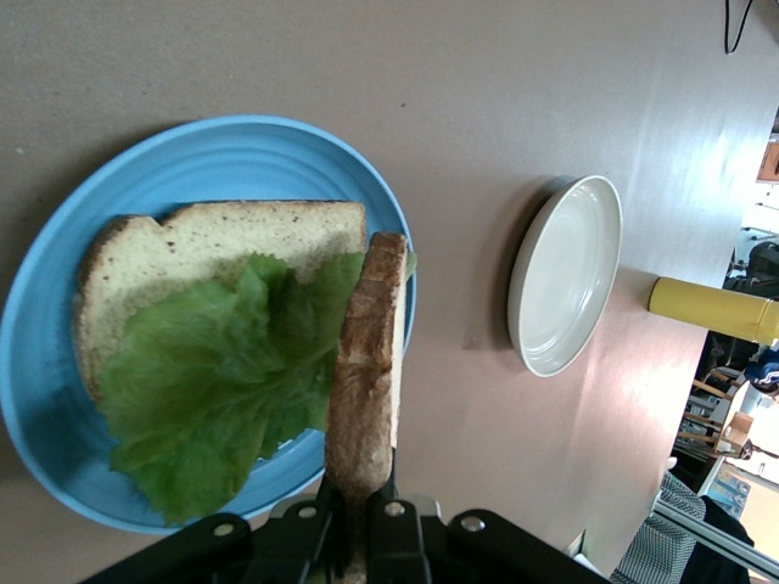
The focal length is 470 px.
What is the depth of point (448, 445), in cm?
41.6
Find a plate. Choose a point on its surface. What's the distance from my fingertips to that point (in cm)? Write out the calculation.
Where the fingertips would meet: pixel (363, 475), depth ≈ 16.4 cm
Plate: pixel (566, 262), depth ≈ 47.3 cm
Ahead = object depth - fingertip depth = 47.3 - 16.4 = 30.9 cm
Right of the fingertips ≈ 18.4 cm
Down from the fingertips ≈ -9.7 cm
Distance = sqrt(ahead^2 + right^2 + down^2) = sqrt(30.9^2 + 18.4^2 + (-9.7)^2) = 37.2 cm
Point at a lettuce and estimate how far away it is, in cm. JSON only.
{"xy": [220, 374], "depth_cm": 19.6}
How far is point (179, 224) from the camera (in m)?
0.188
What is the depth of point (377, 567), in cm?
8.9
